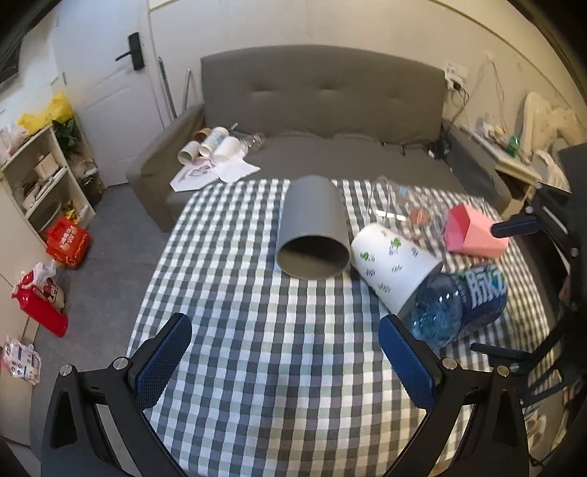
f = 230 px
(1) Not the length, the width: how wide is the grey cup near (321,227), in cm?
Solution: 6.4 cm
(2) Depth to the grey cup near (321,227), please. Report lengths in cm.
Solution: 19.1 cm
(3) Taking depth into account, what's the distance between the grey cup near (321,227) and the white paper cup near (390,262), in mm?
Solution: 68 mm
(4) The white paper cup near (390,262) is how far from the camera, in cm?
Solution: 18.1 cm
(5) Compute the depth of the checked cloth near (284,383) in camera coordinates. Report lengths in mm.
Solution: 172 mm
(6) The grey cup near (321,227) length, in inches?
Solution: 4.5 in
